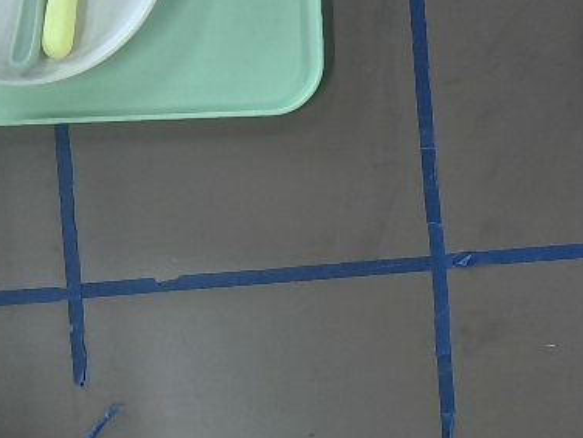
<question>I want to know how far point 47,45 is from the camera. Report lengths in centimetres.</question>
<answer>I'd say 48.7 cm.</answer>
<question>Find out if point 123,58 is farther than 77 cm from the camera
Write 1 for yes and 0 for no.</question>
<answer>0</answer>
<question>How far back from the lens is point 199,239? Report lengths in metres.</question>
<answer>It's roughly 0.489 m from the lens.</answer>
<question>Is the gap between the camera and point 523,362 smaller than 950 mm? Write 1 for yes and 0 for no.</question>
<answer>1</answer>
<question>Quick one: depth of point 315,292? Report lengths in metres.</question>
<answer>About 0.483 m.</answer>
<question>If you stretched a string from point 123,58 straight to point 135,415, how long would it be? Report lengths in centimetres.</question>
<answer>~23.9 cm</answer>
